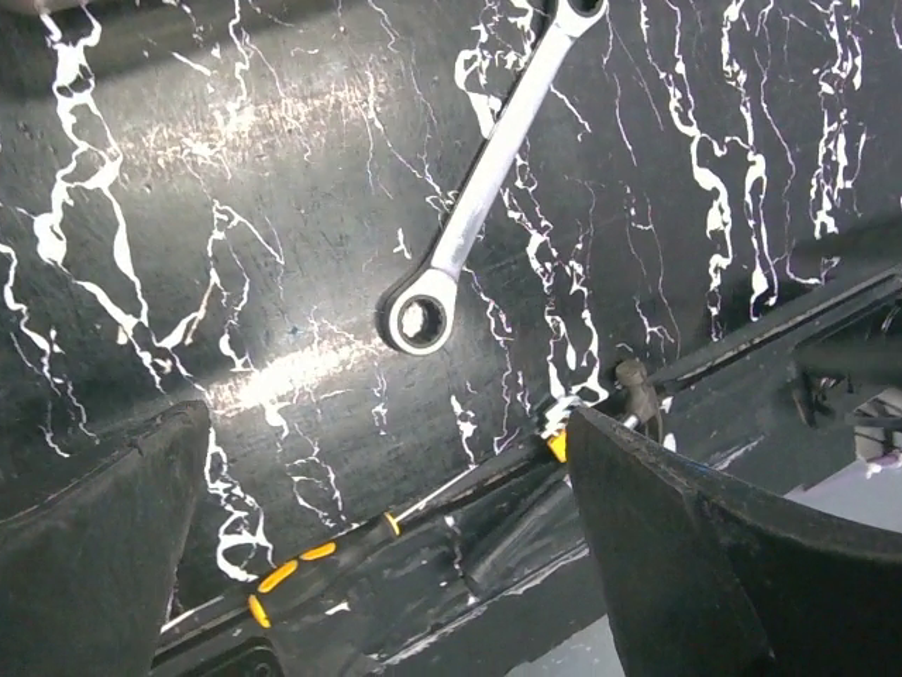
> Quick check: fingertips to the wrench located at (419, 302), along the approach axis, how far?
13.9 centimeters
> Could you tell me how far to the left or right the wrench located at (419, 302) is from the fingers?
right: 1.6 centimeters
